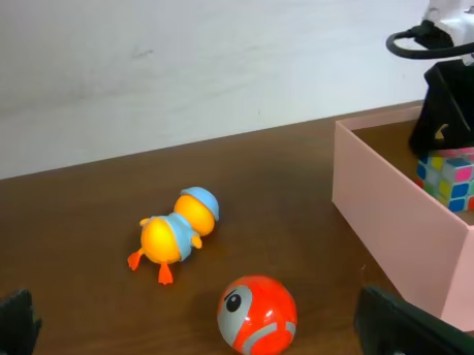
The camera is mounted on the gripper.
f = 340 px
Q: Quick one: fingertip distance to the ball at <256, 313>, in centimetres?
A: 14.5 cm.
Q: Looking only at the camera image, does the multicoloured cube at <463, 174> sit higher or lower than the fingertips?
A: Higher.
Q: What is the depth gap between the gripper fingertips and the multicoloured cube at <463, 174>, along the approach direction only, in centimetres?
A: 19.5 cm.
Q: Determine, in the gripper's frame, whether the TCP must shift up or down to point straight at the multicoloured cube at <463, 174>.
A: Down.
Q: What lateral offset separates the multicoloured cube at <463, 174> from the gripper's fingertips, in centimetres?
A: Right: 23.1 cm.
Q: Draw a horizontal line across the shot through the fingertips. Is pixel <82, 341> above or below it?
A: Below.
